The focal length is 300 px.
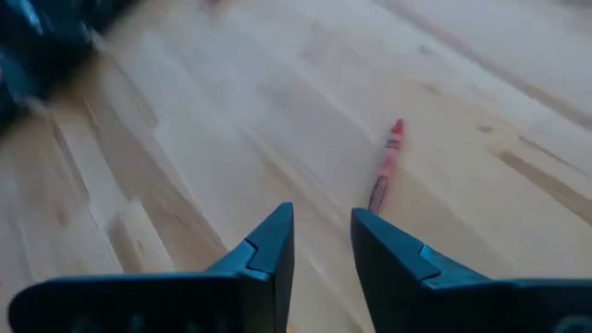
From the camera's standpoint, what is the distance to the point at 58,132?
0.333 m

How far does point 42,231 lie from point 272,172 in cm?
25.1

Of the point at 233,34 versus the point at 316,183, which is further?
the point at 233,34

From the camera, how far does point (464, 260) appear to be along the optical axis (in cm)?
17.6

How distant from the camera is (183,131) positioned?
0.275 meters

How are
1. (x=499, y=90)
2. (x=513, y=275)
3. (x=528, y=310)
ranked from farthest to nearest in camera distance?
(x=499, y=90), (x=513, y=275), (x=528, y=310)

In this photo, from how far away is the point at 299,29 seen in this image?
26.6cm

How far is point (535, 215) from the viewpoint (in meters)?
0.171

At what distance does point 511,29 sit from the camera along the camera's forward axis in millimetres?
206

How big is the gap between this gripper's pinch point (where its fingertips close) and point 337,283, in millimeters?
104

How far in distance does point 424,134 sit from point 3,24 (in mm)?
418

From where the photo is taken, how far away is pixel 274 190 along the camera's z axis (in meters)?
0.229

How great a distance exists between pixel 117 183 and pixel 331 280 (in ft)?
0.723

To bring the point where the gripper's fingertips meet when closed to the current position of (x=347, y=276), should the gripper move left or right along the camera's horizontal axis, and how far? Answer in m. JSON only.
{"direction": "right", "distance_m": 0.019}

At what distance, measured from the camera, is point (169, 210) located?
0.254m

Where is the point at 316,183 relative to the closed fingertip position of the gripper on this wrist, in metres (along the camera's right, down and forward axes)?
(0.001, -0.006, 0.110)

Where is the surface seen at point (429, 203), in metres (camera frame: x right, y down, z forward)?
(0.082, 0.024, 0.191)

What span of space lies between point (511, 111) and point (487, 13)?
79 millimetres

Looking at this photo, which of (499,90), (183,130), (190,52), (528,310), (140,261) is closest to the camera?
(528,310)

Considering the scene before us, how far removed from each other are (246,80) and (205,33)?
0.082 m

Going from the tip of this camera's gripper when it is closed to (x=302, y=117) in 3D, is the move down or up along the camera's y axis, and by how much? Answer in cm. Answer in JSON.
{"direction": "up", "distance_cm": 5.7}

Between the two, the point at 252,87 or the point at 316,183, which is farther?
the point at 252,87

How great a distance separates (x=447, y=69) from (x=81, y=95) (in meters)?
0.376

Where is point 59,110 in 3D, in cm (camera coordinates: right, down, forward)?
(-28.0, -6.5, 34.4)

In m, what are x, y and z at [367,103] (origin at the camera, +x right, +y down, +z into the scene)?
(0.049, -0.047, 0.225)

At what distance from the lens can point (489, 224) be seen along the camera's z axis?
6.97 inches

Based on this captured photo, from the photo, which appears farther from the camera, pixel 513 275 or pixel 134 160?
pixel 134 160
